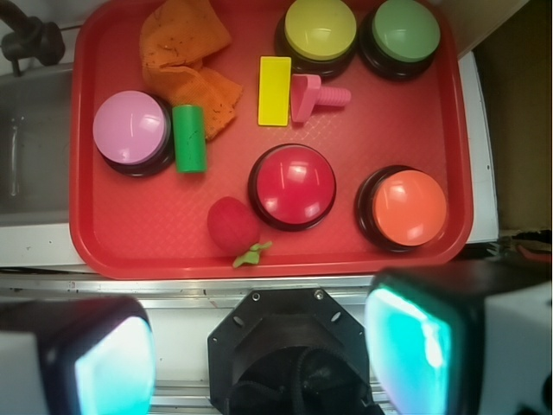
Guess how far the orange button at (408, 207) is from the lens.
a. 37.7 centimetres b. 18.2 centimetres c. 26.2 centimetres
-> c. 26.2 centimetres
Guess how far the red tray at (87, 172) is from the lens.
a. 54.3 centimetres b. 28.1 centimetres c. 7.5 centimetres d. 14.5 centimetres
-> b. 28.1 centimetres
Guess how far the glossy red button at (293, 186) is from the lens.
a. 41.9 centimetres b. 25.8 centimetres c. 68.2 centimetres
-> b. 25.8 centimetres
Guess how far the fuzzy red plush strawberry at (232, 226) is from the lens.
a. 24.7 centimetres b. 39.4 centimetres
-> a. 24.7 centimetres
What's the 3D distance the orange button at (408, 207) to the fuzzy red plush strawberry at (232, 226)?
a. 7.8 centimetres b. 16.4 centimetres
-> b. 16.4 centimetres
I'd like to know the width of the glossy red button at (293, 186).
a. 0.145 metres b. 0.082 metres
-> b. 0.082 metres
